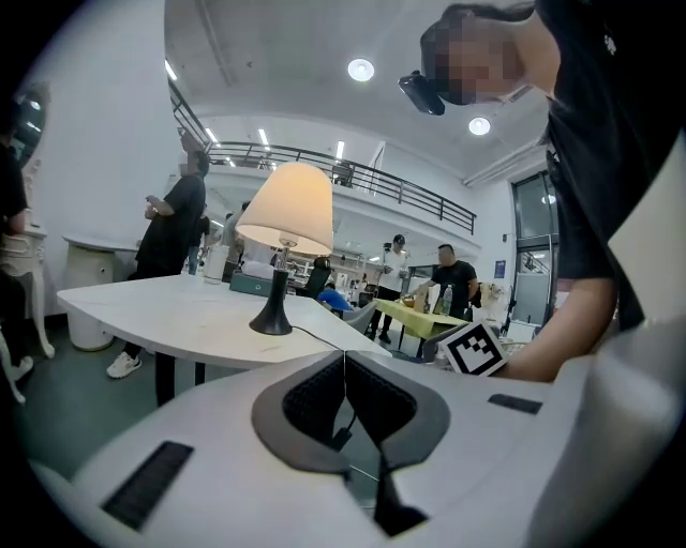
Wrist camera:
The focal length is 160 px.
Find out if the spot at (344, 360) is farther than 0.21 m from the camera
No
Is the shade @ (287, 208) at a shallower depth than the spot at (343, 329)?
Yes
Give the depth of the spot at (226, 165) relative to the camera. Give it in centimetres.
282.9 cm
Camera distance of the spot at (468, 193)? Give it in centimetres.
412.9 cm
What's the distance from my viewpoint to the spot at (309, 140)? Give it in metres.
3.701 m
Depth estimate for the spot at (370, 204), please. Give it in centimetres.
341.7 cm
